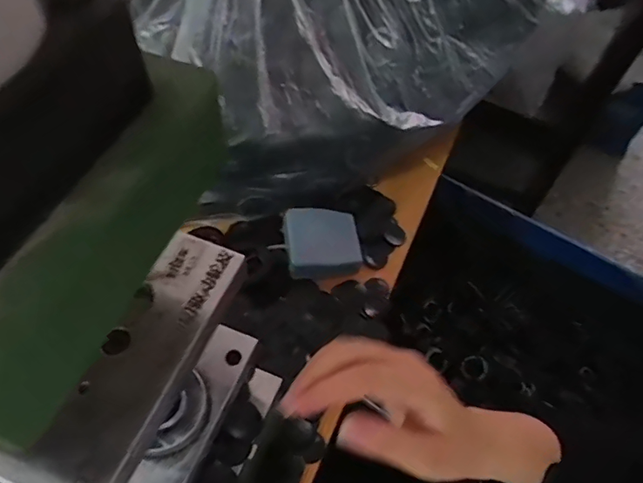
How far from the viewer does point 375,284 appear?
0.57 meters

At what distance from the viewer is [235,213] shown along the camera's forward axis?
60.5 centimetres

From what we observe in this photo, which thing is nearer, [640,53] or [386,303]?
[386,303]

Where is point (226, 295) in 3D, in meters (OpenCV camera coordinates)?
(-0.051, 0.029, 0.271)

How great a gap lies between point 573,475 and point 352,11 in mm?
770

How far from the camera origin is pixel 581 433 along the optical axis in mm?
806

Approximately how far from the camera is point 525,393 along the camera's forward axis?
81.7cm

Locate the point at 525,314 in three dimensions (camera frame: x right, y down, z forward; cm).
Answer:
(38.0, 13.5, 94.8)

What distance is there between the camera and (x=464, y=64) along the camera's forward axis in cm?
64.7

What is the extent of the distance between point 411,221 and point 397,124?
11.8cm

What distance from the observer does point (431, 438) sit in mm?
280

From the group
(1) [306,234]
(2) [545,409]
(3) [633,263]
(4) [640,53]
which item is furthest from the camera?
(3) [633,263]

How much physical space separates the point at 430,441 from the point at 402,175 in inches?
16.77

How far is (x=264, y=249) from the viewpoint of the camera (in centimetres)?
57.5

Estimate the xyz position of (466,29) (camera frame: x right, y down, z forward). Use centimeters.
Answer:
(18.6, -27.3, 65.4)

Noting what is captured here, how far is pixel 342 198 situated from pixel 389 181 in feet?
0.24

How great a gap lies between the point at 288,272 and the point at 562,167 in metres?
1.03

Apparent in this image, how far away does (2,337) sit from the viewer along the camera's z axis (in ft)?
0.38

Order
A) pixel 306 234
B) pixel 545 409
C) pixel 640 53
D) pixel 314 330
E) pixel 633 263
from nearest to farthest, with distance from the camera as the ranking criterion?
pixel 314 330
pixel 306 234
pixel 545 409
pixel 640 53
pixel 633 263

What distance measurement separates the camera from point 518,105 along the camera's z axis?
95.7 cm

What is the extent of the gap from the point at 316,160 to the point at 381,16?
20.1 centimetres

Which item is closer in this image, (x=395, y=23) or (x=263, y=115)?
(x=263, y=115)

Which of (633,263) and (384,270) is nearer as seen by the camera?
(384,270)
